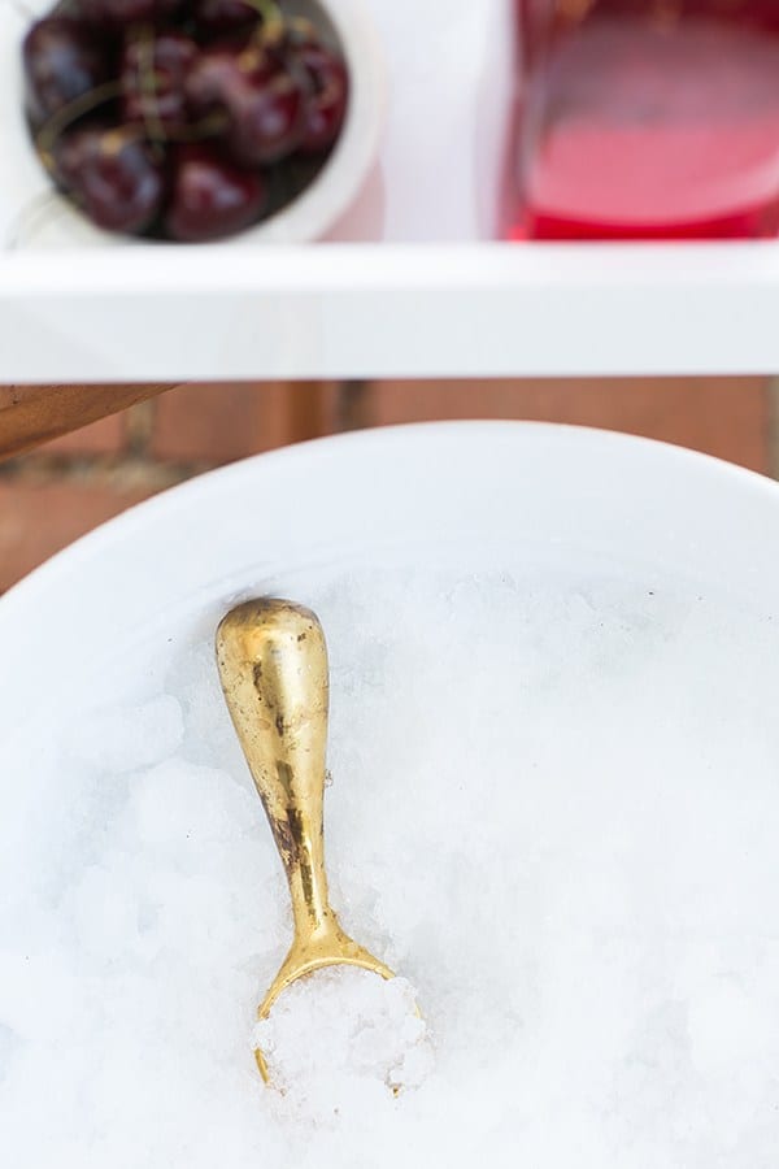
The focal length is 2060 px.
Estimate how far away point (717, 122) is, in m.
0.412
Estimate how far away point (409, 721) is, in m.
0.616
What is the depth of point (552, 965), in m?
0.617
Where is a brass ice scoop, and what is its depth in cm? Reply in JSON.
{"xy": [287, 769], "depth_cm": 58.7}
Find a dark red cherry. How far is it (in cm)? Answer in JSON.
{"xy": [249, 103], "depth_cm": 44.8}
